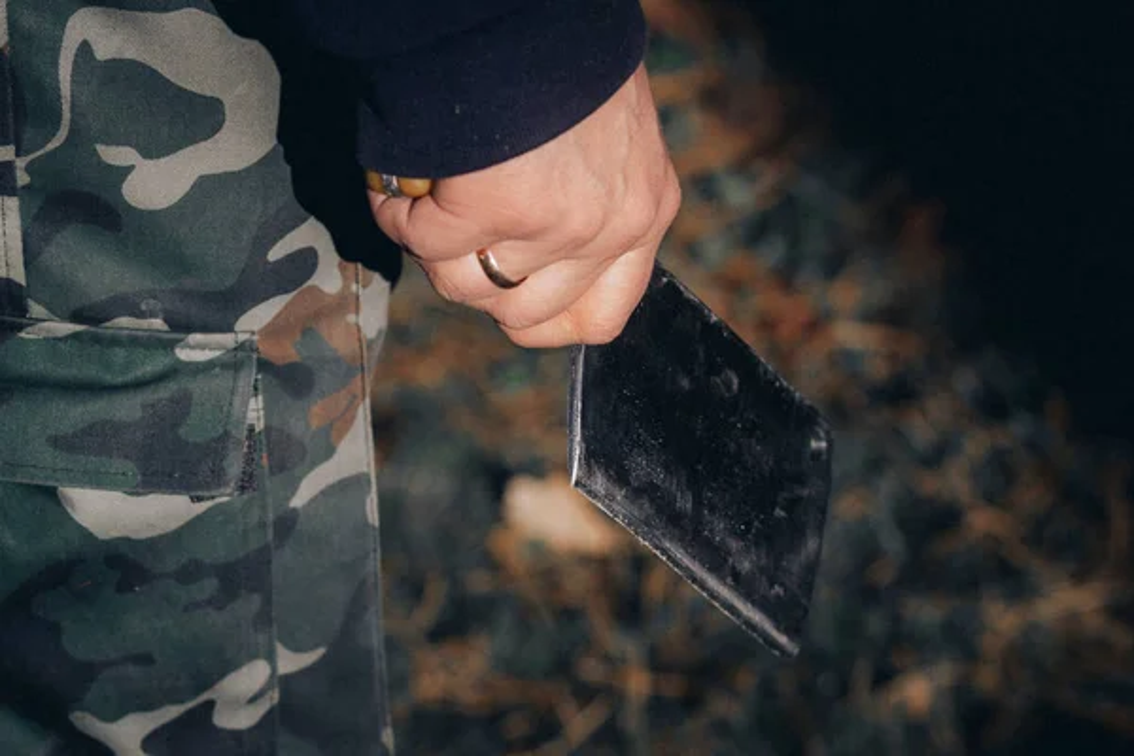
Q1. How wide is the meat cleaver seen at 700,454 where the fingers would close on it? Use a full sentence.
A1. The meat cleaver seen at 700,454 is roughly 7.9 centimetres across.

